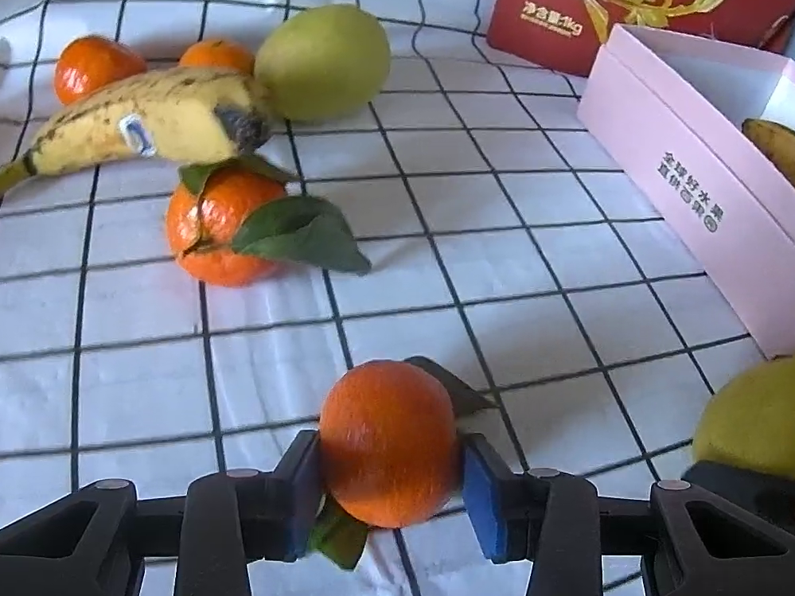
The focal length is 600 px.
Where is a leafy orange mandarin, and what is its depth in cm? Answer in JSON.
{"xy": [387, 443], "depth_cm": 12.8}
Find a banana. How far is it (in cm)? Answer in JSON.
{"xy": [137, 127], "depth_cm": 20.2}
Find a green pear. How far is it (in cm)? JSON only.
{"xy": [322, 61], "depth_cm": 25.5}
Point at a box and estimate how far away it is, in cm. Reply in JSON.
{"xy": [689, 175], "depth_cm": 26.0}
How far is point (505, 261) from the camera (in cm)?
24.5
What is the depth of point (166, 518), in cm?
8.6
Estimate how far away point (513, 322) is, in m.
0.224
